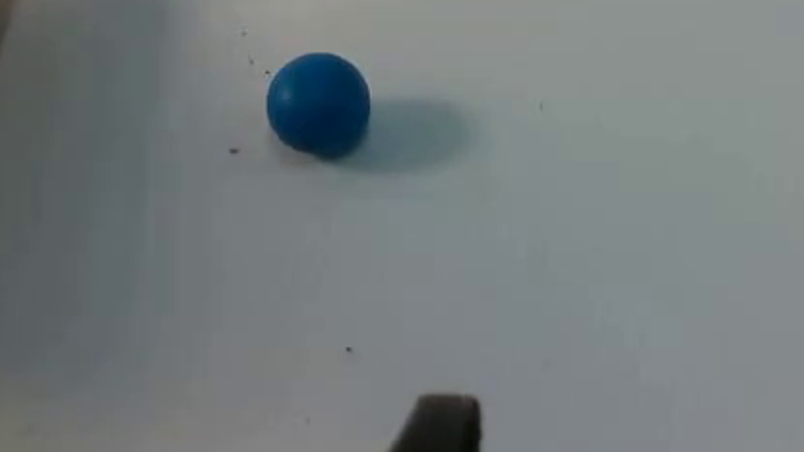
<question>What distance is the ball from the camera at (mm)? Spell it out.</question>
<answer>Four hundred fifty-six millimetres</answer>
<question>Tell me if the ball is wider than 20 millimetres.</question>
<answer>Yes</answer>
